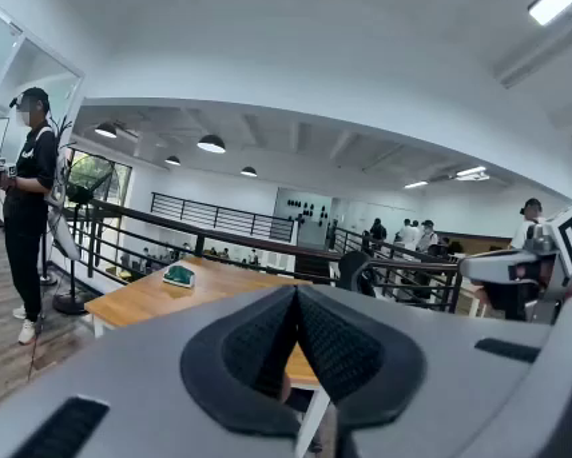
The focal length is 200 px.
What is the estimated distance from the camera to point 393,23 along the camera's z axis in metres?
1.305

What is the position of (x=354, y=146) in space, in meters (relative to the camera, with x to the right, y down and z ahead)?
(1.967, -2.313, 5.140)

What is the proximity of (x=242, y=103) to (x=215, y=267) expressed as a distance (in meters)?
1.372

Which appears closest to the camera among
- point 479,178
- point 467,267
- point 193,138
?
point 467,267

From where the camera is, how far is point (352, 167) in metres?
6.839

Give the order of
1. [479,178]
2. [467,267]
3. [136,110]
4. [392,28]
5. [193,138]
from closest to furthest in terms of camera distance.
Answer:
[467,267] → [392,28] → [479,178] → [136,110] → [193,138]

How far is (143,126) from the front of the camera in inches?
176.43

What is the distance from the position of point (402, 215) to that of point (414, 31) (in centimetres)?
656.1

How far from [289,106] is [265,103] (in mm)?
211

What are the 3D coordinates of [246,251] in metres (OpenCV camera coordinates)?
(-1.363, 0.804, 6.975)

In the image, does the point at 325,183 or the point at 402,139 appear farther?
the point at 325,183

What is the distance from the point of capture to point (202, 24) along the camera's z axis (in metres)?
1.396

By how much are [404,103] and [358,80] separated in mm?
483

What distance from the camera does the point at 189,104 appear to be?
5.262 feet

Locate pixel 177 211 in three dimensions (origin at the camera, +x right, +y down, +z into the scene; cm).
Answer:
(-410.7, -54.5, 706.6)

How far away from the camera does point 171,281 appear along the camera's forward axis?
39.94 inches

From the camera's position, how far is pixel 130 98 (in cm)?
152.1

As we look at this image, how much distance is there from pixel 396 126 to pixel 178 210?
7534 mm

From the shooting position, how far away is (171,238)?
652.8 cm

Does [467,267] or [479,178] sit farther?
[479,178]

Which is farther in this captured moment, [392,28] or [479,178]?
[479,178]

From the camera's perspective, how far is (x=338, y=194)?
7.023 metres

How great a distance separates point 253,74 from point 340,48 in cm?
89.6
